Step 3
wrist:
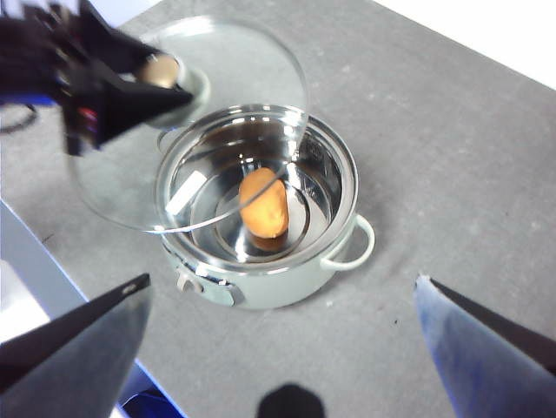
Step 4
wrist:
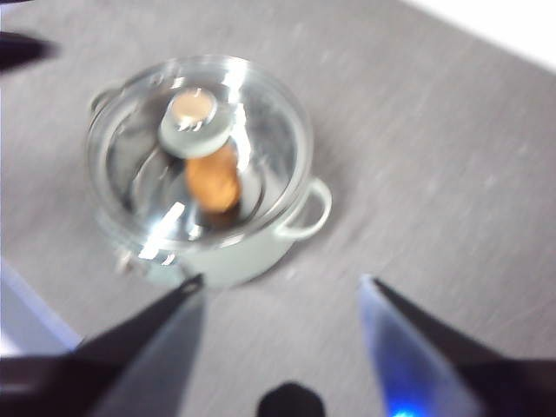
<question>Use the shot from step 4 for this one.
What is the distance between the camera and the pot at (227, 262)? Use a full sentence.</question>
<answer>From the look of it, the pot at (227, 262) is 40.3 centimetres from the camera.</answer>
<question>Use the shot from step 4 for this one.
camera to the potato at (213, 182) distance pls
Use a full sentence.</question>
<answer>The range from the camera to the potato at (213, 182) is 44.0 centimetres.</answer>
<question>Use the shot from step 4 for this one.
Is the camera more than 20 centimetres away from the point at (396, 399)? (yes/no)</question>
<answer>No.</answer>
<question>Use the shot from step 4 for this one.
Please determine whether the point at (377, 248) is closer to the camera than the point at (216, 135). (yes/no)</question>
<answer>No.</answer>
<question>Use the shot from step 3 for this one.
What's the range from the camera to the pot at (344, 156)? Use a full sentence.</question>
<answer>The pot at (344, 156) sits 46.9 centimetres from the camera.</answer>
